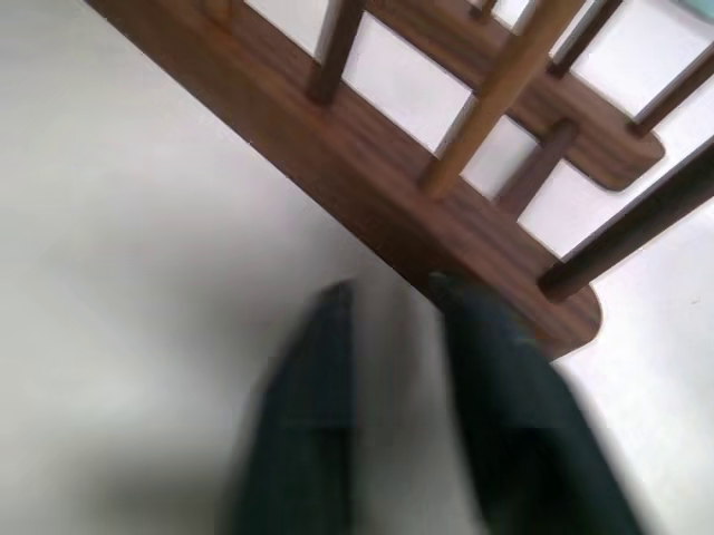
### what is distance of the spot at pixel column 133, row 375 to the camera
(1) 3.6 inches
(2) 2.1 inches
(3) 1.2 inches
1

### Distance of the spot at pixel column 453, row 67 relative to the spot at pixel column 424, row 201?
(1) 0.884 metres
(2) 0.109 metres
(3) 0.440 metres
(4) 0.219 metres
2

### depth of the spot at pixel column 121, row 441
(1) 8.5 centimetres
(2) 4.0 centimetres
1

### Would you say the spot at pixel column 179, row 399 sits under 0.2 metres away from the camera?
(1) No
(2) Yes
2

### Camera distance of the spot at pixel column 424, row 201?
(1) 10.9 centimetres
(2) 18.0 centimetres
1

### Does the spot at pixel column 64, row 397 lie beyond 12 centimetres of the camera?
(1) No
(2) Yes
1

